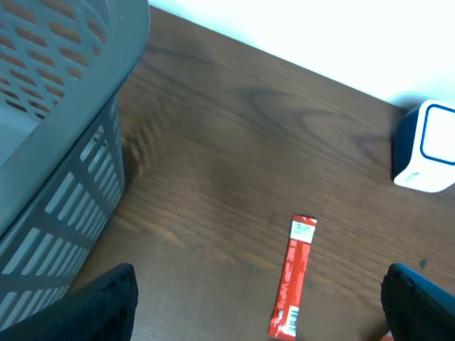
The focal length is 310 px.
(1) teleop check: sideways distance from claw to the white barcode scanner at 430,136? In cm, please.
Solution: right 25 centimeters
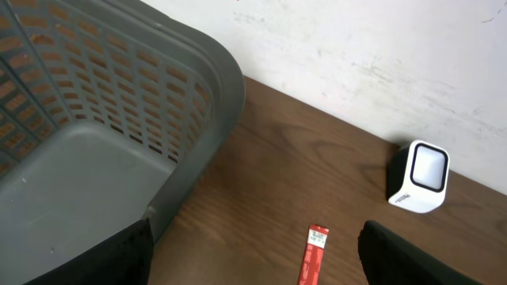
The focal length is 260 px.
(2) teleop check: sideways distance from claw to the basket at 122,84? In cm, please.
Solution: left 17 centimeters
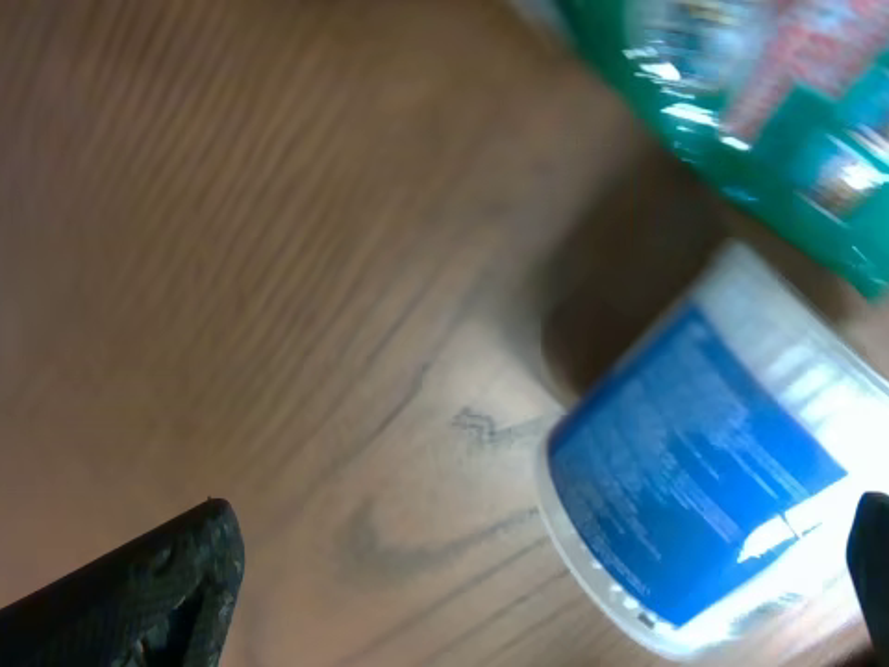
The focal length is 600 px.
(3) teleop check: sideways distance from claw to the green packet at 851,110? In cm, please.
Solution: right 8 centimeters
